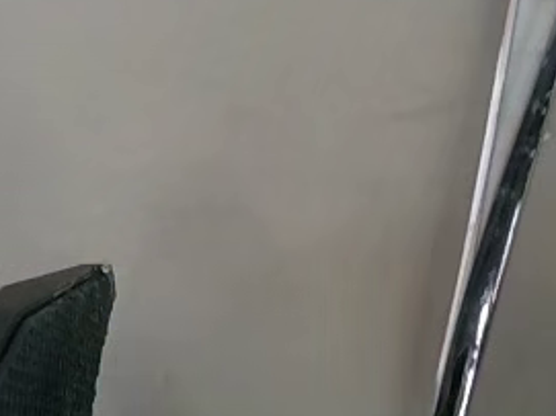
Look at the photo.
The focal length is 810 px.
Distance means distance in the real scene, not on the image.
From pixel (156, 246), how far is pixel (44, 232)? roughly 0.018 m
Is pixel (89, 312) more distant from the camera than 0.15 m? no
What is the distance between the camera and pixel (224, 310)? Estimated at 0.110 m.
Pixel (44, 232) — depth? 0.119 m, roughly.
How far away does pixel (35, 140) sit from the point where this was shot? It's roughly 0.125 m from the lens.
farther from camera: pixel (489, 355) than pixel (115, 140)? no
